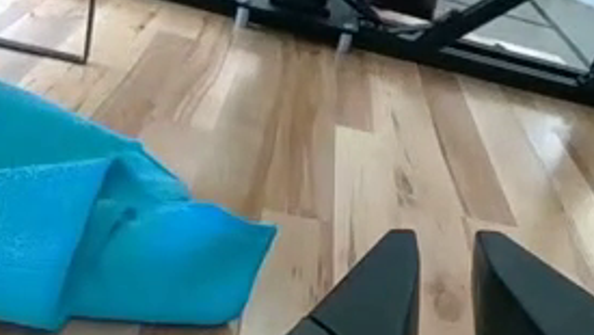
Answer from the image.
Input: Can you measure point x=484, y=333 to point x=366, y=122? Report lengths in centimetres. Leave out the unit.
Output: 50.0
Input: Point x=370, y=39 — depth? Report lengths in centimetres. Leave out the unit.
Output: 74.6
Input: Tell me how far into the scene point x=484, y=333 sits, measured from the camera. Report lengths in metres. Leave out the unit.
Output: 0.094
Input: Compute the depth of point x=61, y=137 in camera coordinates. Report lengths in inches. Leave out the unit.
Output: 15.3
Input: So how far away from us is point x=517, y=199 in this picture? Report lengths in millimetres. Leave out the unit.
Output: 523
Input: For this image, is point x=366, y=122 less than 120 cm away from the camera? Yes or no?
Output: Yes.
